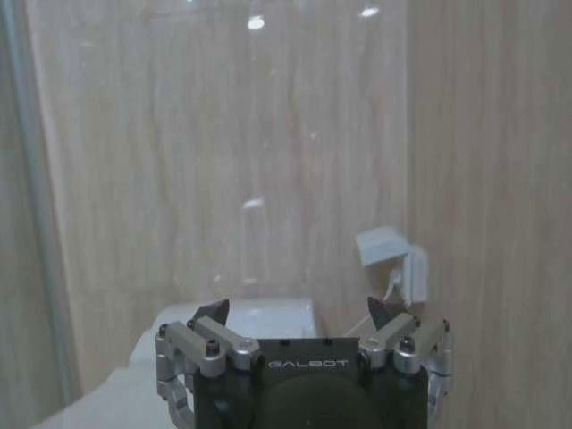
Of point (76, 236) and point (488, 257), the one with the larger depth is point (76, 236).
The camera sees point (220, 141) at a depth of 812 millimeters.
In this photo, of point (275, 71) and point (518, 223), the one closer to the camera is point (518, 223).
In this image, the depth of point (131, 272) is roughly 880 millimeters.
